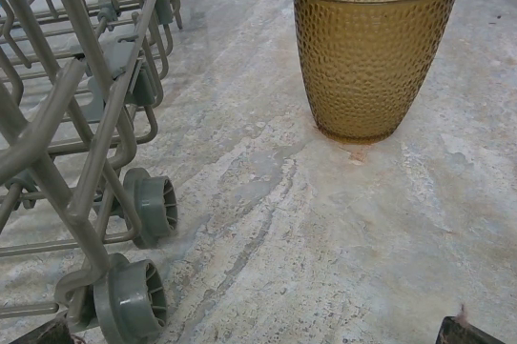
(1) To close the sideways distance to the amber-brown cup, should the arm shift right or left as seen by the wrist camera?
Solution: right
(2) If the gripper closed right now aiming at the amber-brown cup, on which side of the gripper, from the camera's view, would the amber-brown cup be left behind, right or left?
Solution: right
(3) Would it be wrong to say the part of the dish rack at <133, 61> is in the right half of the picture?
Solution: yes
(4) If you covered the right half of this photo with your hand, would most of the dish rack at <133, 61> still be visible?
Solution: yes
